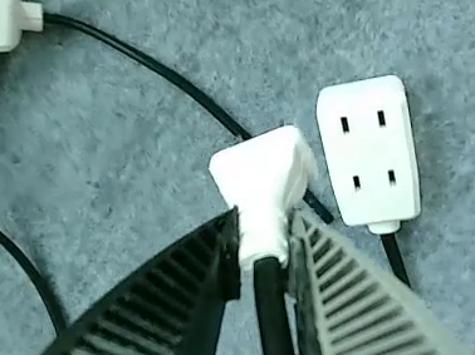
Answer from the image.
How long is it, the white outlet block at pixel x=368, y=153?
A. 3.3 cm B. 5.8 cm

B

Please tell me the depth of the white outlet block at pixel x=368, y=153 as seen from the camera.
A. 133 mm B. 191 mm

B

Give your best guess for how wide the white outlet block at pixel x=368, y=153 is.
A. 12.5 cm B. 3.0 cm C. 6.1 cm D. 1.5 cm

B

